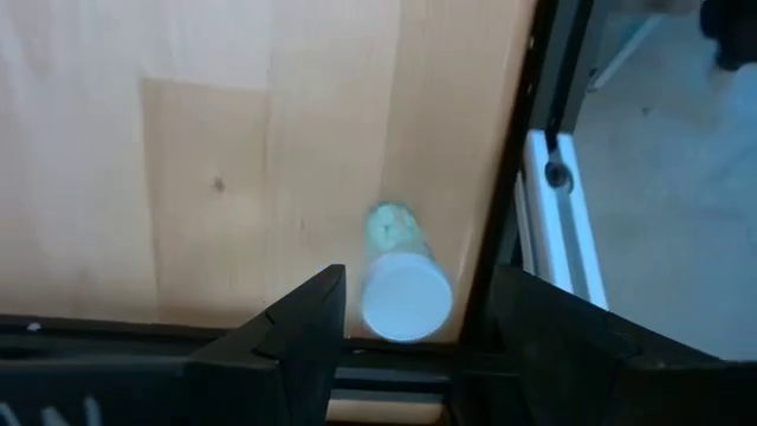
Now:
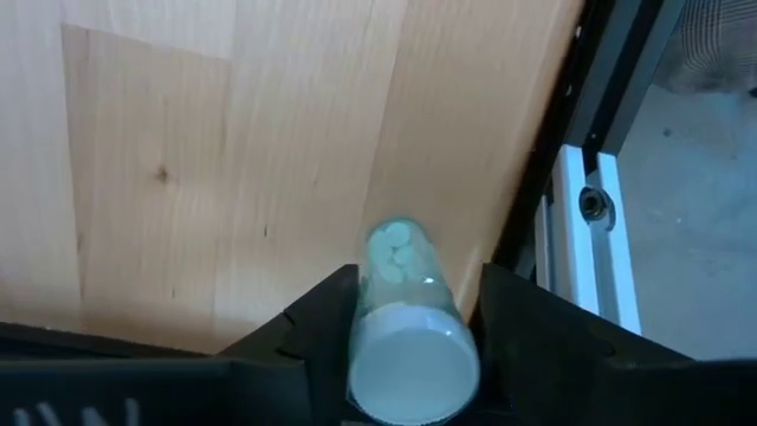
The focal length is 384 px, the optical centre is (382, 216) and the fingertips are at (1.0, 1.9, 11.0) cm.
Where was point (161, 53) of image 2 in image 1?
[216, 92]
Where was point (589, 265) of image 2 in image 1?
[556, 222]
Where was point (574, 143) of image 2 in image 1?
[537, 128]
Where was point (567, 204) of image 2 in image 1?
[535, 176]
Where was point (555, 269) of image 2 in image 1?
[533, 233]
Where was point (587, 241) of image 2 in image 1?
[553, 204]
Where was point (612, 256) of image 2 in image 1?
[573, 212]
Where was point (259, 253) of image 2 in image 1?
[298, 244]
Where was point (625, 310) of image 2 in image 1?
[587, 259]
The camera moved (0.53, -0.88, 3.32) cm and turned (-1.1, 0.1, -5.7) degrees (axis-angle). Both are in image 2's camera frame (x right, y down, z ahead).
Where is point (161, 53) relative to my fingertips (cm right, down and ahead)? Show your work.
Same point in image 1: (216, 92)
Lens distortion: small
Corrected for the turn = (216, 92) rotated by (1.1, -0.1, 5.7) degrees = (228, 68)
Shift in x = 228 − 161 = 67 px
Pixels from centre = 228 − 382 = -154 px
Depth = (focal length × move right − pixels from centre × move ahead) / shift = (384 × 0.53 − (-154) × 3.32) / 67 = (203.52 − (-511.28)) / 67 = 714.8 / 67 = 10.7 cm
Right of the camera = (x − centre x) × depth / focal length = (161 − 382) × 10.7 / 384 = -6.2 cm
Down from the camera = (y − centre y) × depth / focal length = (53 − 216) × 10.7 / 384 = -4.5 cm
Offset = (right, down, depth) − fingertips = (-6.2, -4.5, 10.7) − (1.0, 1.9, 11.0) = (-7.2, -6.4, -0.3) cm
Would closing now pinch that exact spot? no
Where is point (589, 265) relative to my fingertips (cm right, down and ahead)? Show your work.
Same point in image 1: (556, 222)
Lens distortion: small
Corrected for the turn = (556, 222) rotated by (1.1, -0.1, 5.7) degrees = (554, 232)
Shift in x = 554 − 589 = -35 px
Pixels from centre = 554 − 382 = 172 px
Depth = (focal length × move right − pixels from centre × move ahead) / shift = (384 × 0.53 − 172 × 3.32) / (-35) = (203.52 − 571.04) / (-35) = -367.52 / (-35) = 10.5 cm
Right of the camera = (x − centre x) × depth / focal length = (589 − 382) × 10.5 / 384 = 5.7 cm
Down from the camera = (y − centre y) × depth / focal length = (265 − 216) × 10.5 / 384 = 1.3 cm
Offset = (right, down, depth) − fingertips = (5.7, 1.3, 10.5) − (1.0, 1.9, 11.0) = (4.7, -0.6, -0.5) cm
Would closing now pinch that exact spot? maybe
